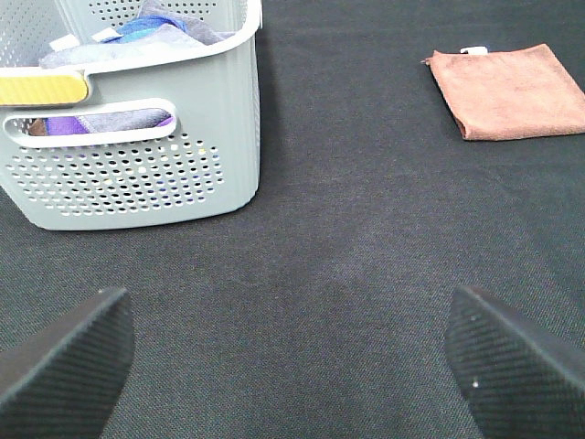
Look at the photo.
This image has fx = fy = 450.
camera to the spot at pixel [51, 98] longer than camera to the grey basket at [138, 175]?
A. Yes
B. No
B. No
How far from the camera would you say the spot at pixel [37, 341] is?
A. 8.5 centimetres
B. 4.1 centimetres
A. 8.5 centimetres
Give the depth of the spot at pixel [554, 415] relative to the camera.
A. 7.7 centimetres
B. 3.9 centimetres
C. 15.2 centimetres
A. 7.7 centimetres
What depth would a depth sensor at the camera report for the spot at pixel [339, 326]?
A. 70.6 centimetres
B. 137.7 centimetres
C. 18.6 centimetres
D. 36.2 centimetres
D. 36.2 centimetres
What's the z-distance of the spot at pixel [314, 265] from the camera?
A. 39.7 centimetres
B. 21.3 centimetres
A. 39.7 centimetres
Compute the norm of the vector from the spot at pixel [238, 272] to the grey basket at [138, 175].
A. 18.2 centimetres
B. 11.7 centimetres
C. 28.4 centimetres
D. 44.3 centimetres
B. 11.7 centimetres
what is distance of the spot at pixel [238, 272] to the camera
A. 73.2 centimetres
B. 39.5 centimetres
B. 39.5 centimetres
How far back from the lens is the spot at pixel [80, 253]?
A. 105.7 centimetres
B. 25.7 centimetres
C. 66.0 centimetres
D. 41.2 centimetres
D. 41.2 centimetres
